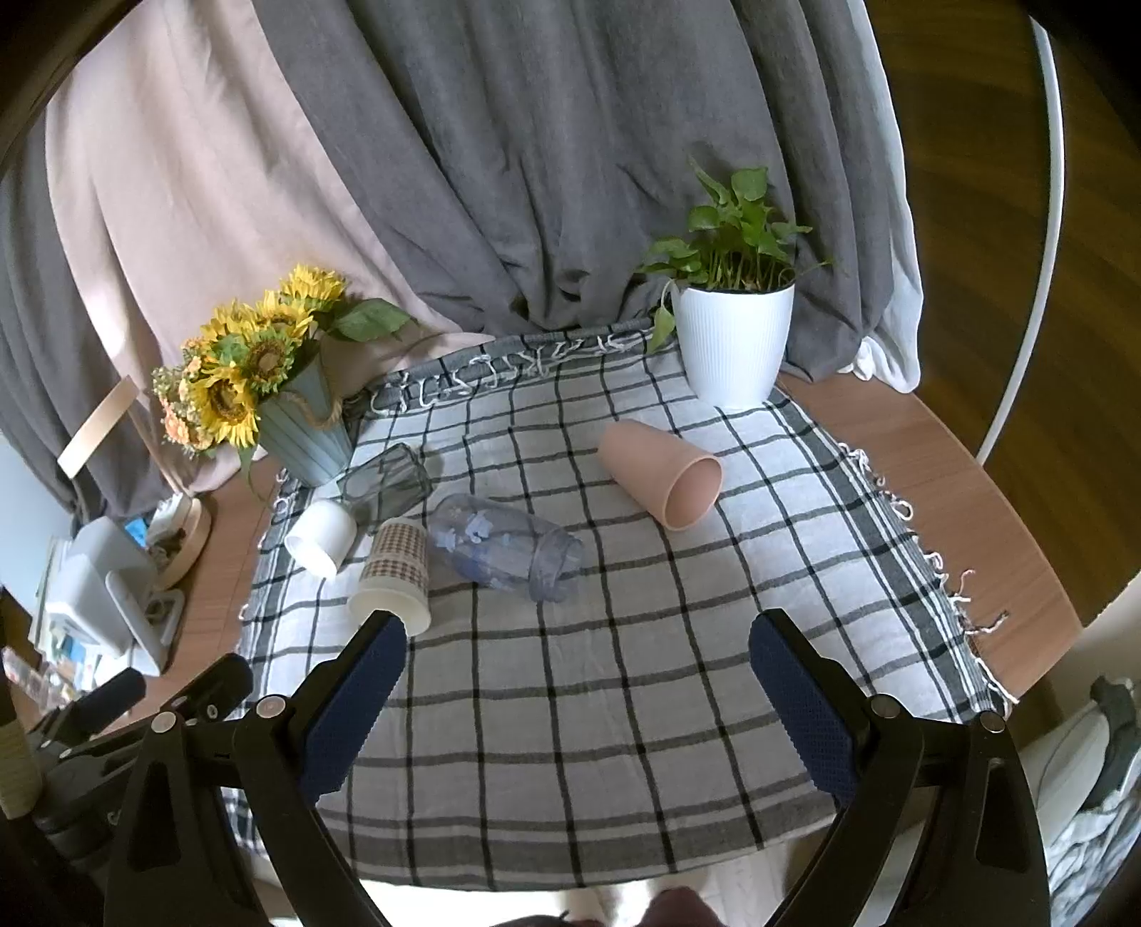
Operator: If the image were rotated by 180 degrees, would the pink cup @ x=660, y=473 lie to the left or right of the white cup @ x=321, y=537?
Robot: Left.
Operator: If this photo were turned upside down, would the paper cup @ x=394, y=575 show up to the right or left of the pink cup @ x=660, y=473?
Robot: Right.
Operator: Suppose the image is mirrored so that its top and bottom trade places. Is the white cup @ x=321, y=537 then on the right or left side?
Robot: Left.
